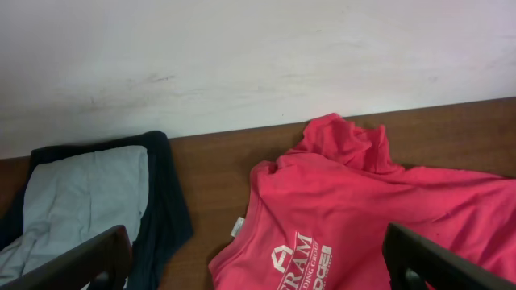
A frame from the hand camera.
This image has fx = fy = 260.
how much further forward from the jaw tips to the dark blue garment near (x=165, y=233) -> 24.4 cm
Right or left: which way to slide the gripper toward the dark blue garment near (x=165, y=233)? -> left
Measure the sideways offset of the small white tag from the jaws. -> 3.0 cm to the left
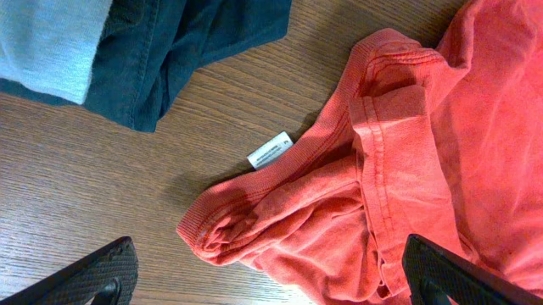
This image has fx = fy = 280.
how much further forward from the jaw tips to the light blue-grey fabric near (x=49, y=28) -> 3.7 cm
Right or left: which way to slide the gripper toward the dark blue garment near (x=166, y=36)? -> left
Measure the sideways offset of the light blue-grey fabric from the jaws. -> 7.9 cm to the left
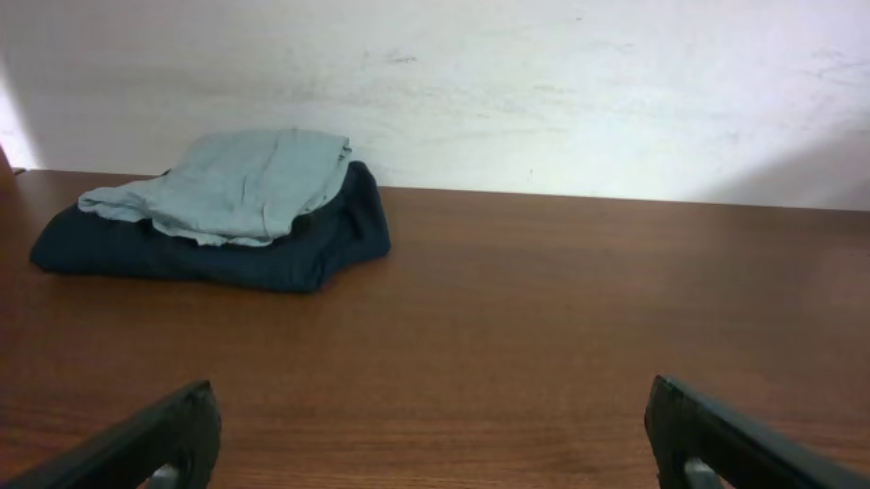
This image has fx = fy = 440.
how much further forward from the jaw tips to the dark blue garment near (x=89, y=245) -> 28.3 cm
Right or left: which way to slide the gripper toward the dark blue garment? -> left
Measure the sideways offset of the light blue-grey fabric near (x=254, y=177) from the jaws. -> 17.9 cm to the left
